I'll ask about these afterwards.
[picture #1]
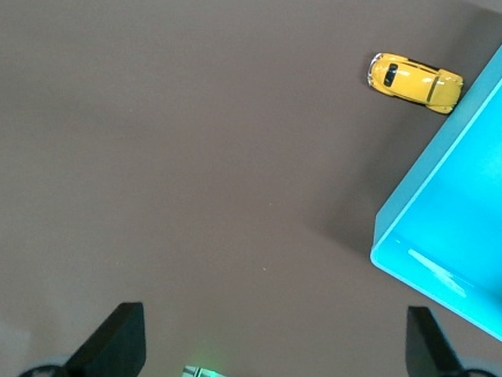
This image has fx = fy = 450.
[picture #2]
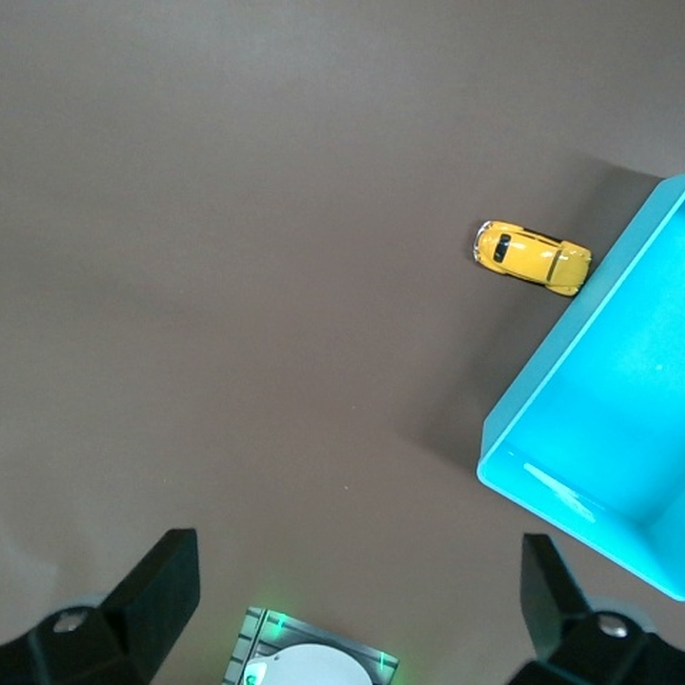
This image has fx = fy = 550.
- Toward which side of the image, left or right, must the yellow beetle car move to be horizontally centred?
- left
